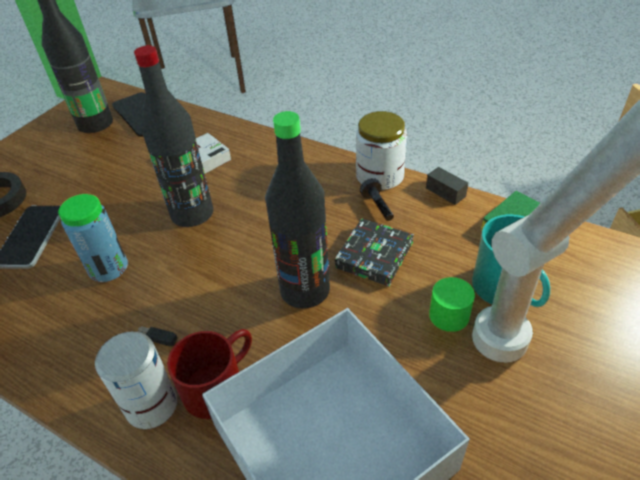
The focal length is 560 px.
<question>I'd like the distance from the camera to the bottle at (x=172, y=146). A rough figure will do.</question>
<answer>83 cm</answer>
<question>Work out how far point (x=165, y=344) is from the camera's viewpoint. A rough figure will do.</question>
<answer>78 cm</answer>
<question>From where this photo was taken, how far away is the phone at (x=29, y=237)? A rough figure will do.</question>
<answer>94 cm</answer>
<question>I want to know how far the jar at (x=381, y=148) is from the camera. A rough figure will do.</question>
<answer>92 cm</answer>
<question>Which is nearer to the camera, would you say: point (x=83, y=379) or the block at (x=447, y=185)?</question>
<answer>Point (x=83, y=379)</answer>
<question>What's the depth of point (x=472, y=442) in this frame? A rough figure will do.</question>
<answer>66 cm</answer>
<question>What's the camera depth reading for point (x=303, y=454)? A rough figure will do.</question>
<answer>66 cm</answer>
